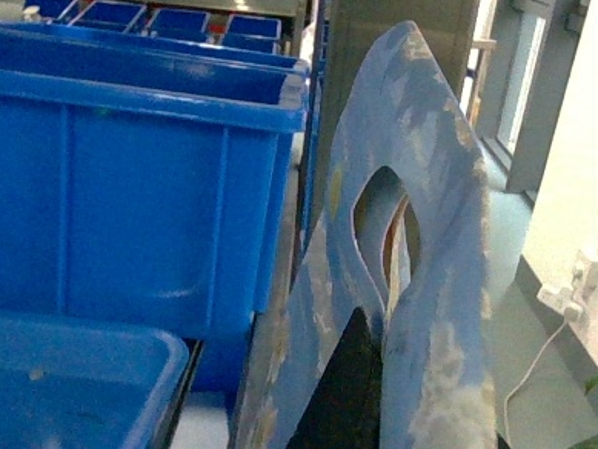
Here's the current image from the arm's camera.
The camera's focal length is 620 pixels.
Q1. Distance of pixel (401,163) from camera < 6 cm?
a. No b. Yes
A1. a. No

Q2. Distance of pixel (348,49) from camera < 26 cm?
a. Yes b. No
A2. a. Yes

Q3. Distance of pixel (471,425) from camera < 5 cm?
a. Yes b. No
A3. b. No

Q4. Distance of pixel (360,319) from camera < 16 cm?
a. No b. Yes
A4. b. Yes

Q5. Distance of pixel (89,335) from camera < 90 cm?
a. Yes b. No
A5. a. Yes

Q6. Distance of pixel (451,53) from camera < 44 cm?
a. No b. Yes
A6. b. Yes

